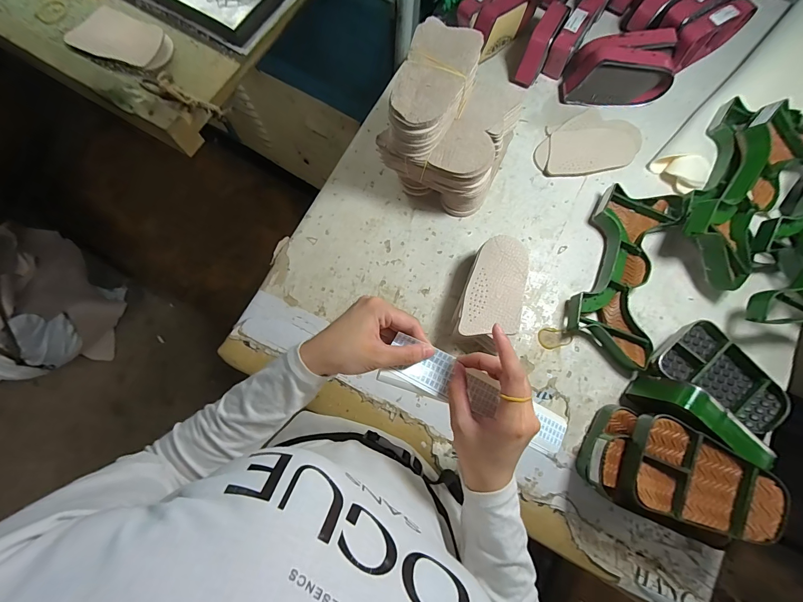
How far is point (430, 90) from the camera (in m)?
0.412
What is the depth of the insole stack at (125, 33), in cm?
51.2
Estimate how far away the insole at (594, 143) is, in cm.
58.8
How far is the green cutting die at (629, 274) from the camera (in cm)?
53.1
